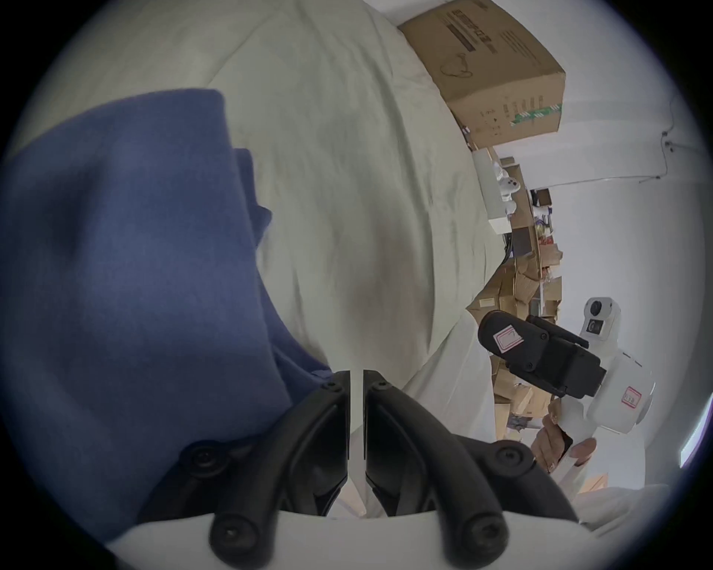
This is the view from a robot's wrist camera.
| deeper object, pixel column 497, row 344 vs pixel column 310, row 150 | pixel column 497, row 344 |
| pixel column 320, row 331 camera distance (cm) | 12 |
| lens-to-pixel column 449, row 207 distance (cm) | 29 |
